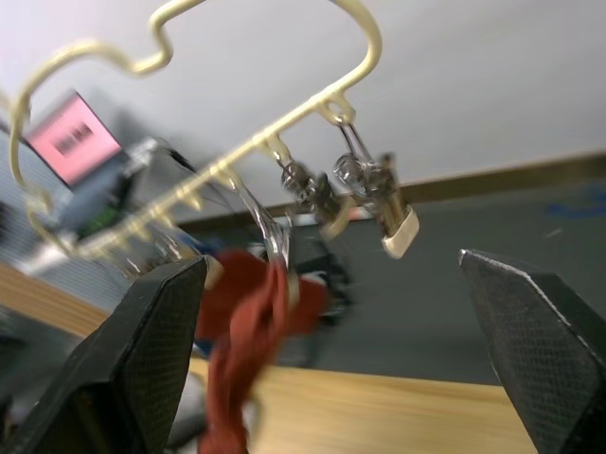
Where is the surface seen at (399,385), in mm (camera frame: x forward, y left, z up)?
(348, -91, -152)

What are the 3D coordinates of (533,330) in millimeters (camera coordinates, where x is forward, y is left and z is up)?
(73, -46, -21)

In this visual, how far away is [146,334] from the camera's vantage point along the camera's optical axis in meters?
0.07

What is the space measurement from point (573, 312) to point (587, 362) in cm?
1.0

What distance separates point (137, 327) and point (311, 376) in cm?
36.9

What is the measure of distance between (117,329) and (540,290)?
81 mm

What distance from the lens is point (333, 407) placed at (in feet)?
1.21

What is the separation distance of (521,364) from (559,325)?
0.01 meters

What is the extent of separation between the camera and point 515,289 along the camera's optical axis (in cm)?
7.9

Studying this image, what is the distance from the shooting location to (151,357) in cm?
6.8

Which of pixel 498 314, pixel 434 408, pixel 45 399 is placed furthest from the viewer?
pixel 434 408

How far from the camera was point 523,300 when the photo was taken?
0.08 meters

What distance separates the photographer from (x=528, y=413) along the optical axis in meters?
0.07

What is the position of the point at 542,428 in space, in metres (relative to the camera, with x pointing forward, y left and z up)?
(0.070, -0.046, -0.039)

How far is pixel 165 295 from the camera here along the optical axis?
0.08 m

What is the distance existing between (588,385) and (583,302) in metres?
0.02

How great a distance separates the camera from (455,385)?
32.2 cm

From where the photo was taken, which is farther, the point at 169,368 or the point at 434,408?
the point at 434,408

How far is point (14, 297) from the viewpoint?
1.626ft

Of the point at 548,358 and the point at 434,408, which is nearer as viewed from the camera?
the point at 548,358

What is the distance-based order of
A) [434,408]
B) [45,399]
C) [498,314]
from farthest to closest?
[434,408] > [498,314] > [45,399]

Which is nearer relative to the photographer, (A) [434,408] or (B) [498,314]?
(B) [498,314]

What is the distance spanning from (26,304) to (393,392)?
0.50 metres
